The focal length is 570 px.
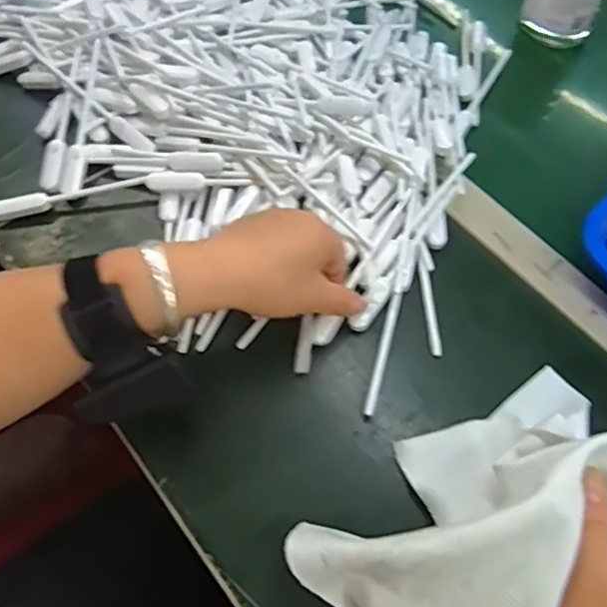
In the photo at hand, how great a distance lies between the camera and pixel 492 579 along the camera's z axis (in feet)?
0.914

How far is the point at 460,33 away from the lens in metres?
0.583

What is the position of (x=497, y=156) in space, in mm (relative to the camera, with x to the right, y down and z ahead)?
(239, -180, 681)

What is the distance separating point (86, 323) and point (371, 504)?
0.199 m

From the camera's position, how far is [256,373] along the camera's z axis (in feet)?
1.313

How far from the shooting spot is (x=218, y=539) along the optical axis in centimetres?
34.6

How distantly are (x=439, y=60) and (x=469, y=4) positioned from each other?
0.492 feet

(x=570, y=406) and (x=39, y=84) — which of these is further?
(x=39, y=84)

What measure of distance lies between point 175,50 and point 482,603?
49.0 cm

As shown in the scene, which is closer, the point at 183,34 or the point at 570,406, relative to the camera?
the point at 570,406

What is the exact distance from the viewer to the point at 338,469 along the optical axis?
14.47 inches

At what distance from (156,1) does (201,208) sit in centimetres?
24.2

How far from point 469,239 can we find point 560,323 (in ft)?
0.310

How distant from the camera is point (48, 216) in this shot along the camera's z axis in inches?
18.29

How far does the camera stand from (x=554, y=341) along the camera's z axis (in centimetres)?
41.1

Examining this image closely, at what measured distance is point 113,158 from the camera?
0.469m

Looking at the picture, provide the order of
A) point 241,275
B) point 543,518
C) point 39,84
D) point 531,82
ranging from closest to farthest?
point 543,518
point 241,275
point 39,84
point 531,82

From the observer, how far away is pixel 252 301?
0.350 meters

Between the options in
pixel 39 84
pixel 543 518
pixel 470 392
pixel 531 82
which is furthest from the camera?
pixel 531 82

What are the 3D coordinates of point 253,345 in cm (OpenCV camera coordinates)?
(-3.4, 2.9, 40.6)

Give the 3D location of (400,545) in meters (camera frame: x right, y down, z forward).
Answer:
(0.048, 0.119, 0.282)

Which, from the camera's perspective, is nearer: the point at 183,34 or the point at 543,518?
the point at 543,518

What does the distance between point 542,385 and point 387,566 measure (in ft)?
0.573
